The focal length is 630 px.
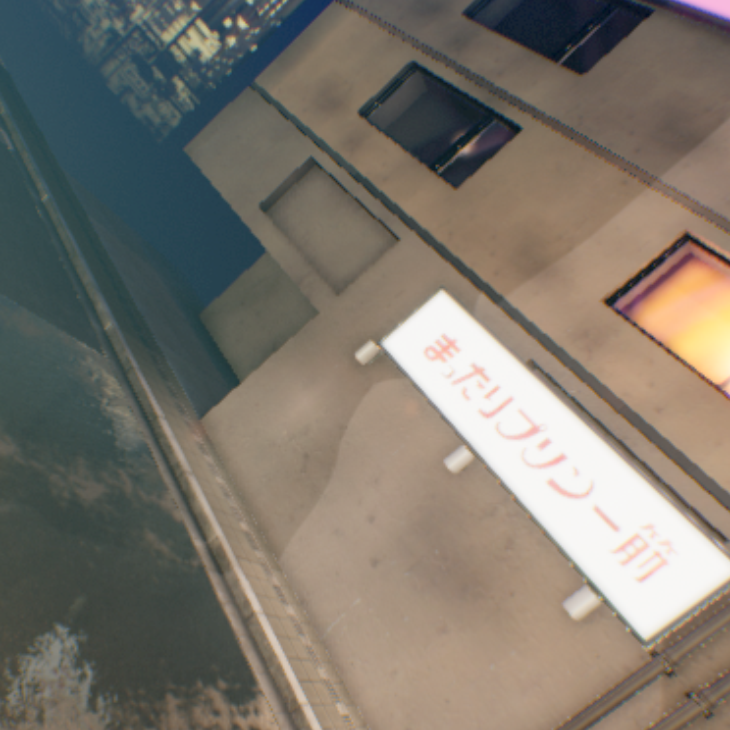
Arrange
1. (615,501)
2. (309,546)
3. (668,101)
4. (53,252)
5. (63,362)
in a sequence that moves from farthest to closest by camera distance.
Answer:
(53,252) → (668,101) → (309,546) → (63,362) → (615,501)

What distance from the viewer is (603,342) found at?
9940 millimetres

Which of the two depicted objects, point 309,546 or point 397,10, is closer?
point 309,546

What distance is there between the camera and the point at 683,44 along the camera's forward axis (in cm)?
1181

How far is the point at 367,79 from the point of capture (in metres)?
15.0

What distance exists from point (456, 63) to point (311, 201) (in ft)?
13.5

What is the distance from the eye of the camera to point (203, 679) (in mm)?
6609

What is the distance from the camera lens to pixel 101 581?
6.39 metres

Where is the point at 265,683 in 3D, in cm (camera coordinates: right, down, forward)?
(-128, 408, 762)

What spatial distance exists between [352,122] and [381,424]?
7.47 metres

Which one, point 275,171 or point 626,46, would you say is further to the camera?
point 275,171

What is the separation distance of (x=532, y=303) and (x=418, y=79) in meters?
7.13

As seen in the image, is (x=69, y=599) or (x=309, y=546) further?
(x=309, y=546)

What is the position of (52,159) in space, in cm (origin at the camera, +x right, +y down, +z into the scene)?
(-971, -626, 1929)

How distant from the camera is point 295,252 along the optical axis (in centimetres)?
1359

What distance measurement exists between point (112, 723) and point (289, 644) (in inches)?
147

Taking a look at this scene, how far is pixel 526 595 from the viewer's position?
8716 millimetres

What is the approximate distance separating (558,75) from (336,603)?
34.4 ft

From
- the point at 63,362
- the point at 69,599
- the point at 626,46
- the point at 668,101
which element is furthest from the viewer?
the point at 626,46

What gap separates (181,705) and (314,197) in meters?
11.2

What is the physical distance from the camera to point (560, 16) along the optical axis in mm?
14450

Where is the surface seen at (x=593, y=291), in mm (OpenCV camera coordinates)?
(3572, -1117, 10388)

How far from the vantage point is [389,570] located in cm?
964
